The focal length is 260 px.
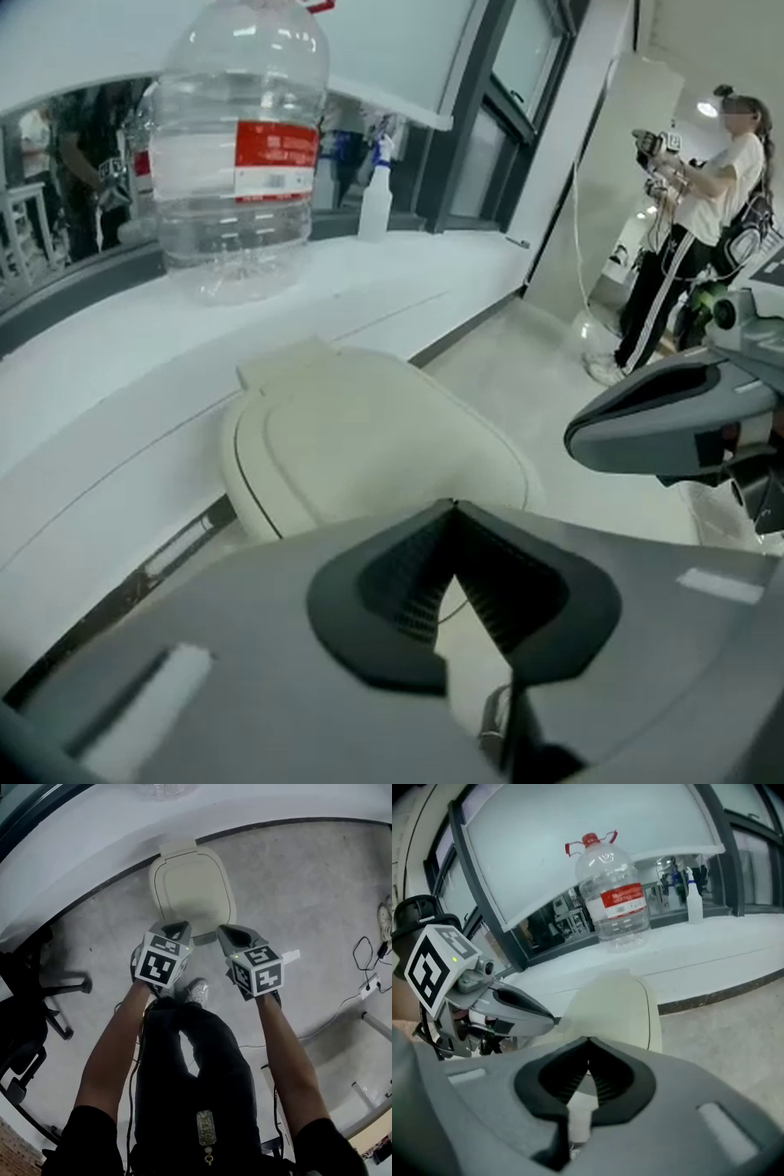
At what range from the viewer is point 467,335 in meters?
1.138

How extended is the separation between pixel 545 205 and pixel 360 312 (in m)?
1.597

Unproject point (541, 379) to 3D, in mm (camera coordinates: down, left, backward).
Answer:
(-51, -640, -986)

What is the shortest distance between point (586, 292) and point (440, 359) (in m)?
1.199

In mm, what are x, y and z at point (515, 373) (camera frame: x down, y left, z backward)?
(-73, -513, -986)

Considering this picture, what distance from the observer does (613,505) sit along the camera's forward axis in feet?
1.966

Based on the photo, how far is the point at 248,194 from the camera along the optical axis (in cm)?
25.8

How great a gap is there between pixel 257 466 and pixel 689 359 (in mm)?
290

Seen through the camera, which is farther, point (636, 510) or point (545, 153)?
point (545, 153)

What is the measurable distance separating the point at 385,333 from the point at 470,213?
50.71 inches

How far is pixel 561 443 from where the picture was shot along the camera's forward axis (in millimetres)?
758

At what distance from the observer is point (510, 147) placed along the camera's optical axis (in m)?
1.073

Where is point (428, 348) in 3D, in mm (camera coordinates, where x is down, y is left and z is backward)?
(-151, -124, -873)

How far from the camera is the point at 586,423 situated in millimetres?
104

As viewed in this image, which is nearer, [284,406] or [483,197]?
[284,406]

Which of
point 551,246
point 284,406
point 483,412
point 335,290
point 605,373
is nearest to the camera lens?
point 284,406

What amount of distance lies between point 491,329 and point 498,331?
0.122 feet

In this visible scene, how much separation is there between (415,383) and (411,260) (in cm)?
50.4

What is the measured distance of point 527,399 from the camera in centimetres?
89.0

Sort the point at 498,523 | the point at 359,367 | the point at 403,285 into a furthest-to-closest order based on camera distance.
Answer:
the point at 403,285 → the point at 359,367 → the point at 498,523

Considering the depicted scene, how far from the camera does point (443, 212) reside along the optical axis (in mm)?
862

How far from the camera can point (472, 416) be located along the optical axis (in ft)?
0.791

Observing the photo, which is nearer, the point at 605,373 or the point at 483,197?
the point at 605,373
